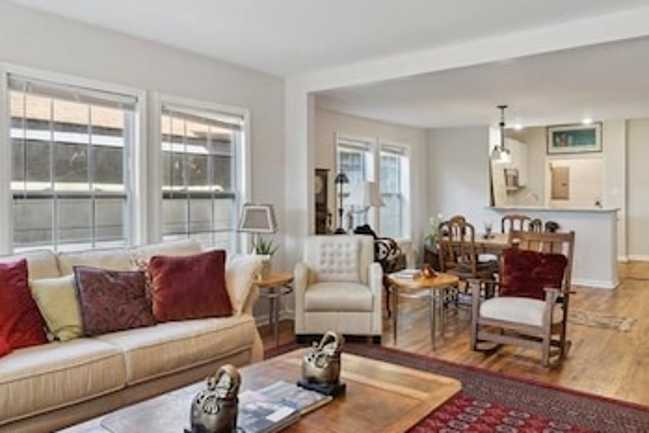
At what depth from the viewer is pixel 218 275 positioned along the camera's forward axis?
340cm

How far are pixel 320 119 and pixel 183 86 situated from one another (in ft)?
8.68

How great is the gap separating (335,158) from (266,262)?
9.94 feet

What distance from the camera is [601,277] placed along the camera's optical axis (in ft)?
23.1

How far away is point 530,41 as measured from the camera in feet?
12.1

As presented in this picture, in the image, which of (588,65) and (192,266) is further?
(588,65)

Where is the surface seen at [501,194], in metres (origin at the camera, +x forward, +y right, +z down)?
(8.75, 3.04, -0.40)

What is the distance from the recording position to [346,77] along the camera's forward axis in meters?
4.77

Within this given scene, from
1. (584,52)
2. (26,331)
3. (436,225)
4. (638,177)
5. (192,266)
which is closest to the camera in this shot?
(26,331)

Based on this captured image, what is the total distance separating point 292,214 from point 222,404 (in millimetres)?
3654

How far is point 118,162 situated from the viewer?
3.95 m

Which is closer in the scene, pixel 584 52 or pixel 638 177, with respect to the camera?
pixel 584 52

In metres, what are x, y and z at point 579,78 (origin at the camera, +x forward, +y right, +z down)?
(4.96, 2.52, -1.37)

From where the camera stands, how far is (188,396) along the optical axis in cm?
208

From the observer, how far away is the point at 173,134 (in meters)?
4.31

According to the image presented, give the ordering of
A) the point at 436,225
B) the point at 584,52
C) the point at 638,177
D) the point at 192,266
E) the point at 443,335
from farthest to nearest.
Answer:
the point at 638,177, the point at 436,225, the point at 443,335, the point at 584,52, the point at 192,266

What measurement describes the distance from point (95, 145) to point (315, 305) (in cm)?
216

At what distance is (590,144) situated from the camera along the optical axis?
904cm

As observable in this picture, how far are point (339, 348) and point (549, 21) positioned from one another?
2.80 m

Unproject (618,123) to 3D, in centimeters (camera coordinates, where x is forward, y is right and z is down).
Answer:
(873, 510, -163)

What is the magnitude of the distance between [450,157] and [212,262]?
609cm

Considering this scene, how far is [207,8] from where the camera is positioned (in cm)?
330
